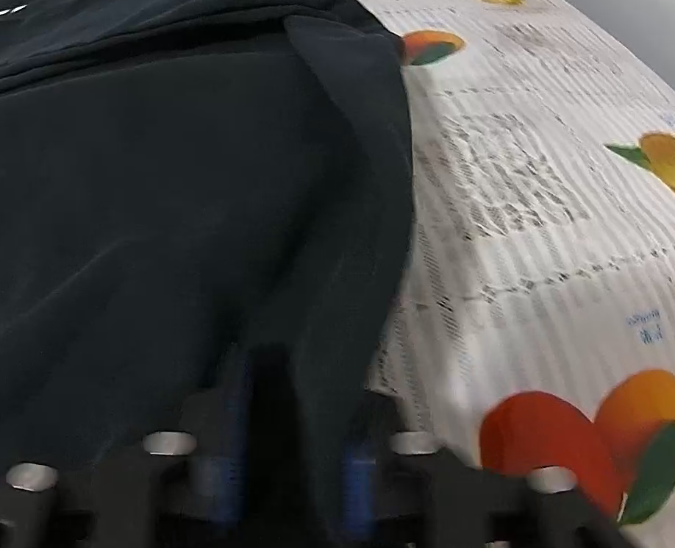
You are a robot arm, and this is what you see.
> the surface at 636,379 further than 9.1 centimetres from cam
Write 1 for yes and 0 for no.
1
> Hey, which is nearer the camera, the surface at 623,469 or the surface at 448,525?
surface at 448,525
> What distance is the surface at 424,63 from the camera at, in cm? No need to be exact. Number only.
24
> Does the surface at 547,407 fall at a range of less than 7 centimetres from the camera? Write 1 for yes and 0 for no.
0
